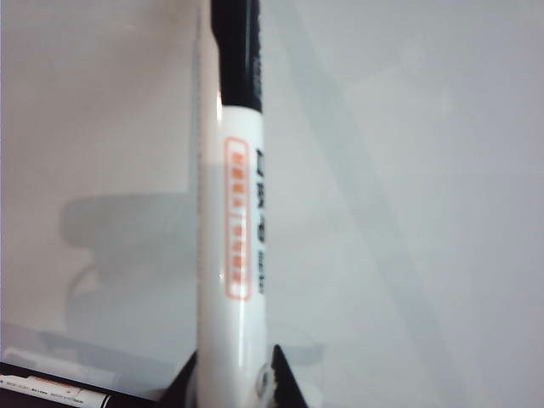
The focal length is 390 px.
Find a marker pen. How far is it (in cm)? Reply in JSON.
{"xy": [231, 361], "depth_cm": 8.1}
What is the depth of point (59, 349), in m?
0.311
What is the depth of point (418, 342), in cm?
25.3
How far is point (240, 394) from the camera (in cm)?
7.9
